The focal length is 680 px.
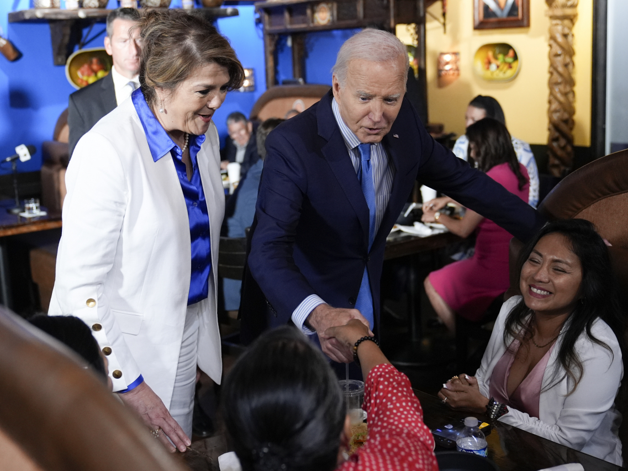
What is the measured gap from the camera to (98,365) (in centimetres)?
123

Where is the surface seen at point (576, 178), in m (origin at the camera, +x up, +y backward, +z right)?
(0.18, -2.12, 0.82)

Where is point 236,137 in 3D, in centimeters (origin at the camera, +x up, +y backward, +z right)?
(86, -597, -68)

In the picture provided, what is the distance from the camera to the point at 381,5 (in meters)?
6.29

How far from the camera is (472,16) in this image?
758 centimetres

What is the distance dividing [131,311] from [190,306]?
19cm

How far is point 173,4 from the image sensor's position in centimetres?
642

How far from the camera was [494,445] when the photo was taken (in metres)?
1.44

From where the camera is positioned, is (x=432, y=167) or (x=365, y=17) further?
(x=365, y=17)

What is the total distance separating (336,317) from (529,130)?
635 cm

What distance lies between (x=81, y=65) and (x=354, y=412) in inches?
202

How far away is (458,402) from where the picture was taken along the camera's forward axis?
171 centimetres

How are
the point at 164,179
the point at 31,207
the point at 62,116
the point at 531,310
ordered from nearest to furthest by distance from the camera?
the point at 164,179
the point at 531,310
the point at 31,207
the point at 62,116

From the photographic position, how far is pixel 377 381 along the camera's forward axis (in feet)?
3.80

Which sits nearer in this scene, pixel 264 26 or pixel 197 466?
pixel 197 466

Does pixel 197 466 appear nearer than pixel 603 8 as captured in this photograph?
Yes

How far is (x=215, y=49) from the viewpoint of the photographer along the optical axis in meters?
1.59

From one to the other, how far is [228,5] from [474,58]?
2.78 metres

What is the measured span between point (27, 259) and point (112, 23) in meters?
2.40

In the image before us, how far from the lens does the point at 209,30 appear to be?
161 centimetres

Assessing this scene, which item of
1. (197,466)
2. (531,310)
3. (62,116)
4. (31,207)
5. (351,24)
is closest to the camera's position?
(197,466)

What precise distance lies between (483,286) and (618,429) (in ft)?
5.19

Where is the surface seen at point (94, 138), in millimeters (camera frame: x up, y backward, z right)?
(218, -1525, -492)
